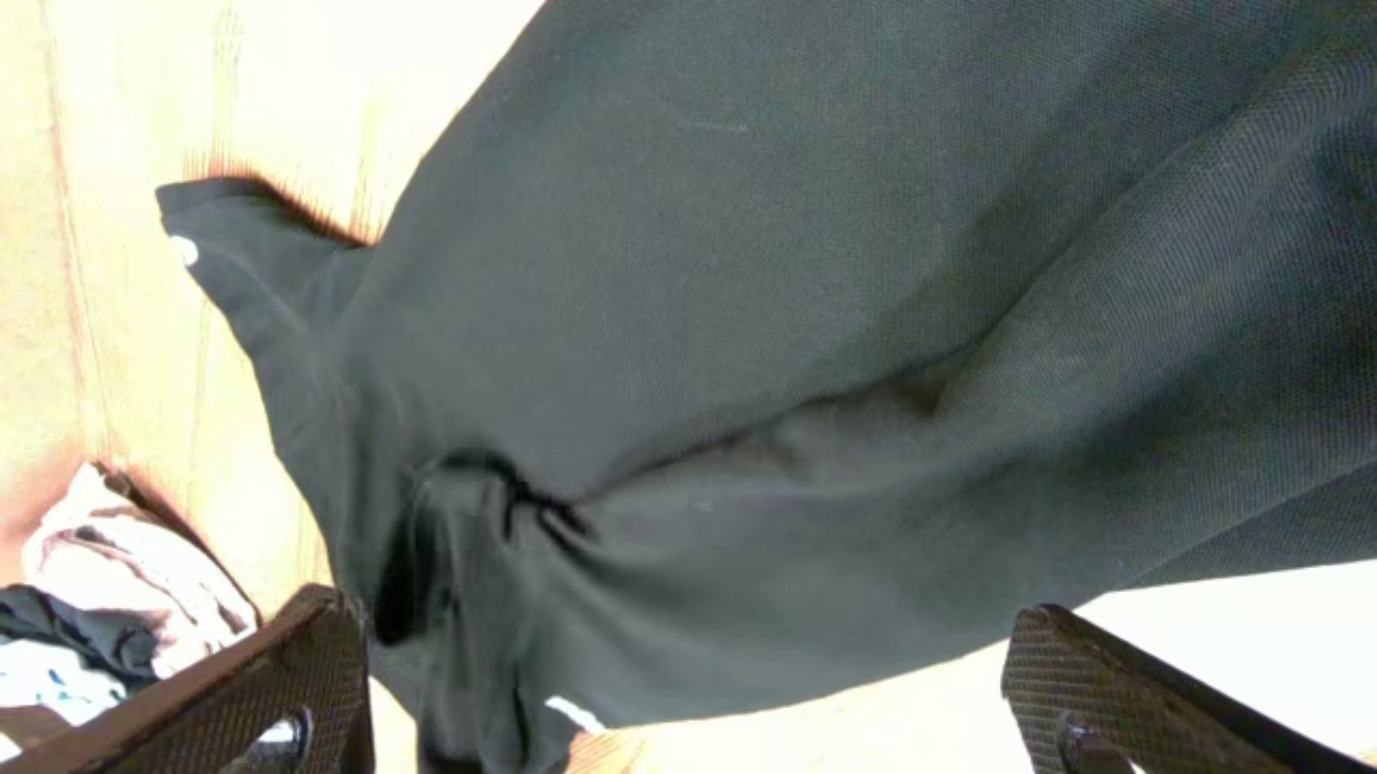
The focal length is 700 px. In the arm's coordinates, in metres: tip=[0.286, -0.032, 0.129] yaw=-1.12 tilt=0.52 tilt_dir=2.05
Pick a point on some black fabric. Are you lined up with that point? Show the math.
Black fabric: at (840, 334)
Going straight down, the gripper lands at: (923, 328)
Gap right in the picture ~ -0.025 m
Gap up in the picture ~ -0.007 m
Picture right, in the arm's axes = (cos(yaw), sin(yaw)) = (cos(-1.12), sin(-1.12)) = (0.436, -0.900)
Picture up, in the arm's axes = (-sin(yaw), cos(yaw)) = (0.900, 0.436)
Move = gap right * picture right + gap up * picture up = -0.025 * (0.436, -0.900) + (-0.007) * (0.900, 0.436) = (-0.017, 0.019) m
Target = tip + move = (0.286, -0.032) + (-0.017, 0.019) = (0.269, -0.013) m
Length of the move = sqrt((-0.017)**2 + 0.019**2) = 0.025 m
Lined up (within 0.02 m)? 0.025 >= 0.02, so no
